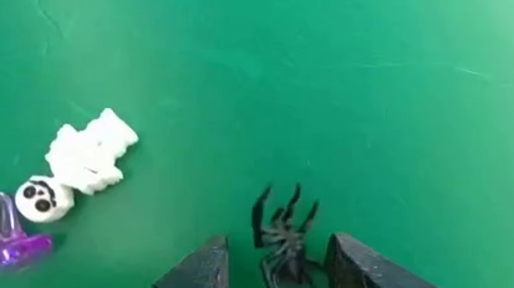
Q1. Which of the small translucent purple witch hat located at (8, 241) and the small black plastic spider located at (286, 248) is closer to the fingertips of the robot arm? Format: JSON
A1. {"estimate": "small black plastic spider"}

